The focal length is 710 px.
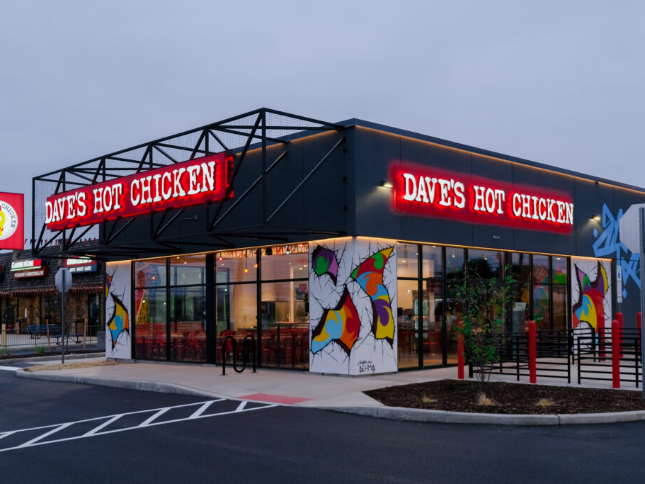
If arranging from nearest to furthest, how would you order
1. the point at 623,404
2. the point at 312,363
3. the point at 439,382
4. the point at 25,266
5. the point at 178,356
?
the point at 623,404, the point at 439,382, the point at 312,363, the point at 178,356, the point at 25,266

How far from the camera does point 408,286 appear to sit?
1913 centimetres

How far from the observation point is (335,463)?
844cm

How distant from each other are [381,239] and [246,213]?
408 centimetres

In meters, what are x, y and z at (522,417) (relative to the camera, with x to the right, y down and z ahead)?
(3.09, 2.71, 11.04)

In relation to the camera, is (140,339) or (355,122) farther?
(140,339)

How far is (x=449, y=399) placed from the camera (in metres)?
12.9

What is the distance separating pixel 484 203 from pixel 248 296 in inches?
294

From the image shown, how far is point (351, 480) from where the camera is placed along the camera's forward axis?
7.61m

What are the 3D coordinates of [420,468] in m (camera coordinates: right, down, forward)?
(1.12, 2.59, 8.13)

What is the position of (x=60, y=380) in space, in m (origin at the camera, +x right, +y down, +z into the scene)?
(-7.05, 3.72, 18.92)

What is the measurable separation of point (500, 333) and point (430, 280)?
4662 millimetres

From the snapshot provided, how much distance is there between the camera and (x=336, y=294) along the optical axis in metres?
17.9

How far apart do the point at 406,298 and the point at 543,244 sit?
6.70 meters

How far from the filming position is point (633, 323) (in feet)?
89.0

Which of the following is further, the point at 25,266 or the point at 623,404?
the point at 25,266

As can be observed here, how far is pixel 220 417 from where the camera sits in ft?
39.2

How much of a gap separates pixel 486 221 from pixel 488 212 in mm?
304

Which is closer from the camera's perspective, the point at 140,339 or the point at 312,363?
the point at 312,363

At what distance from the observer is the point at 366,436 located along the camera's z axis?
1023 cm

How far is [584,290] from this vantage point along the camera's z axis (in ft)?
82.9

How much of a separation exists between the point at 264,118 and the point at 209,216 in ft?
15.6

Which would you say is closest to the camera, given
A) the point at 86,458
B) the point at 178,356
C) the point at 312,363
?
the point at 86,458
